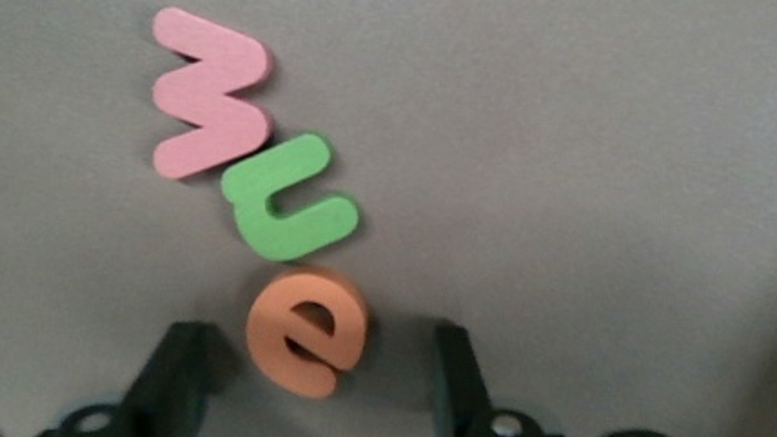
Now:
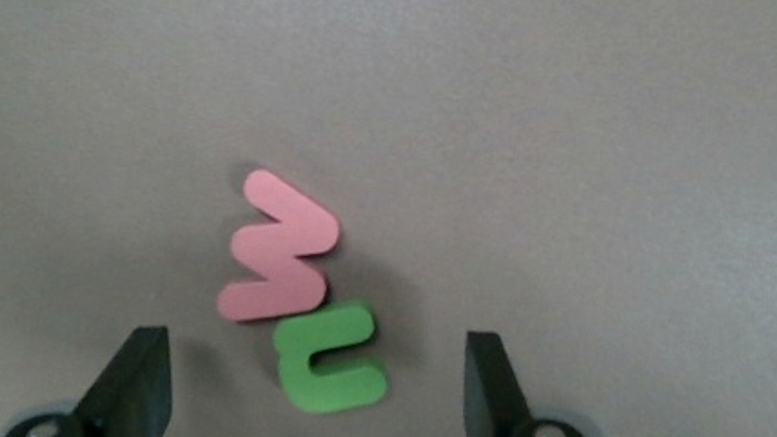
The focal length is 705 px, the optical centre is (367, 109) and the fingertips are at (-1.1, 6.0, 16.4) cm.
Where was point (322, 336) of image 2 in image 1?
[275, 174]
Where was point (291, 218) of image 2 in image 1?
[211, 53]
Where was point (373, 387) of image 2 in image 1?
[343, 219]
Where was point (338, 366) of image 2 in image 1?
[300, 204]
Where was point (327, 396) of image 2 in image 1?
[295, 238]
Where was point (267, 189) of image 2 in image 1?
[178, 26]
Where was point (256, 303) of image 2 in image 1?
[195, 154]
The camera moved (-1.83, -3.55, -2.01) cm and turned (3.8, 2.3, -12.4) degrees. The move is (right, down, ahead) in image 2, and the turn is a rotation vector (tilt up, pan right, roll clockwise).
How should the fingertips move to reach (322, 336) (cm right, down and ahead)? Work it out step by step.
In image 1: (275, 174)
Lens distortion: small
Without the rotation = (275, 174) rotated by (-3.8, -2.3, 12.4) degrees = (228, 197)
Parallax in y = 197 − 336 = -139 px
Pixels from centre = 197 − 109 = 88 px
Depth = (focal length × move down − pixels from centre × move ahead) / parallax = (705 × (-3.55) − 88 × (-2.01)) / (-139) = (-2502.75 − (-176.88)) / (-139) = -2325.87 / (-139) = 16.7 cm
Right of the camera = (x − centre x) × depth / focal length = (322 − 367) × 16.7 / 705 = -1.1 cm
Down from the camera = (y − centre y) × depth / focal length = (336 − 109) × 16.7 / 705 = 5.4 cm
Offset = (right, down, depth) − fingertips = (-1.1, 5.4, 16.7) − (-1.1, 6.0, 16.4) = (0.0, -0.6, 0.3) cm
Is that point where the fingertips would close? yes
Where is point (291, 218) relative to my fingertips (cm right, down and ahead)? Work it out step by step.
In image 1: (211, 53)
Lens distortion: small
Without the rotation = (211, 53) rotated by (-3.8, -2.3, 12.4) degrees = (193, 64)
Parallax in y = 64 − 218 = -154 px
Pixels from centre = 64 − 109 = -45 px
Depth = (focal length × move down − pixels from centre × move ahead) / parallax = (705 × (-3.55) − (-45) × (-2.01)) / (-154) = (-2502.75 − 90.45) / (-154) = -2593.2 / (-154) = 16.8 cm
Right of the camera = (x − centre x) × depth / focal length = (291 − 367) × 16.8 / 705 = -1.8 cm
Down from the camera = (y − centre y) × depth / focal length = (218 − 109) × 16.8 / 705 = 2.6 cm
Offset = (right, down, depth) − fingertips = (-1.8, 2.6, 16.8) − (-1.1, 6.0, 16.4) = (-0.7, -3.4, 0.4) cm
Is that point where the fingertips would close? no
